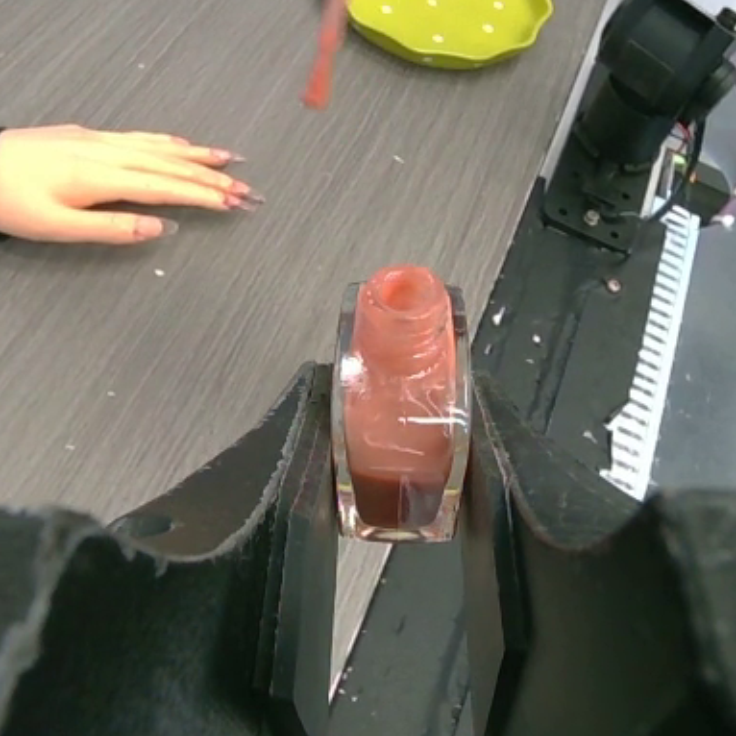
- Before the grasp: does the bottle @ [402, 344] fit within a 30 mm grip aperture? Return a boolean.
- True
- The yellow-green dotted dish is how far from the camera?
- 634 mm
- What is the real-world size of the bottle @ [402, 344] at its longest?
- 42 mm
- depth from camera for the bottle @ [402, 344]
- 106 mm
